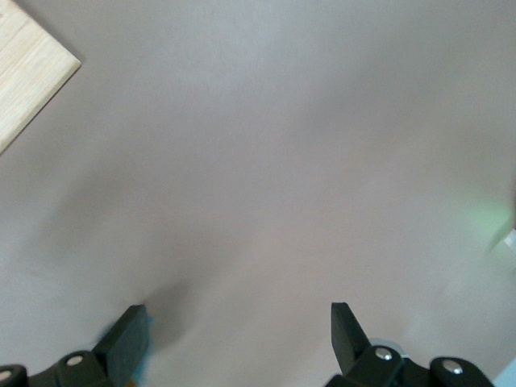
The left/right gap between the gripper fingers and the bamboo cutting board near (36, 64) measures 25.0 cm to the left.
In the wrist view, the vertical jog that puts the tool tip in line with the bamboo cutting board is 18.8 cm up.
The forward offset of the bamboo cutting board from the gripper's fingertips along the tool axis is 22.6 cm.
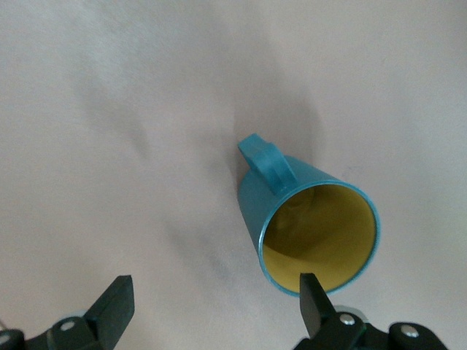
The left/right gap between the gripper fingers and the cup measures 7.8 cm to the right.
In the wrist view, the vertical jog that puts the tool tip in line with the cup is 1.0 cm up.
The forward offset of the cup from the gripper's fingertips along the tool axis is 8.3 cm.
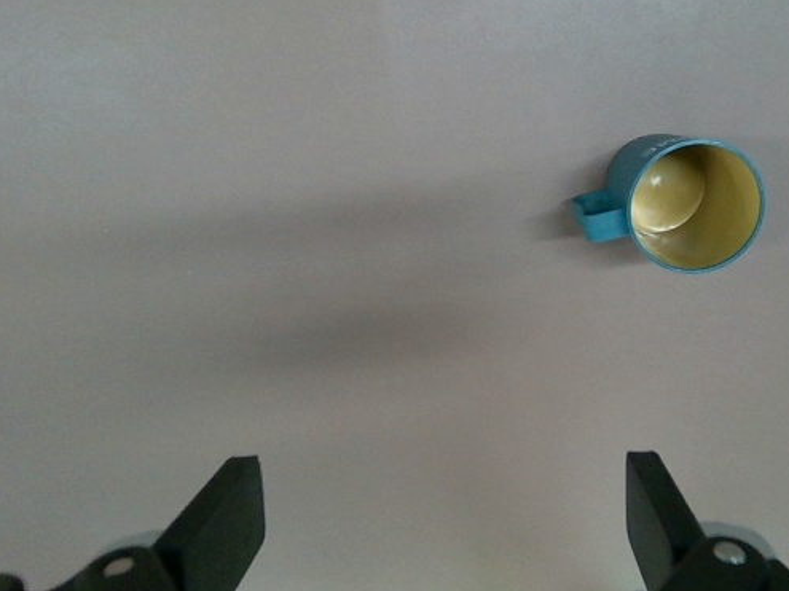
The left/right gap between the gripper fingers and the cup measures 16.1 cm to the right.
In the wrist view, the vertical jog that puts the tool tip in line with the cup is 5.7 cm up.
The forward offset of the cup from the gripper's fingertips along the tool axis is 30.0 cm.
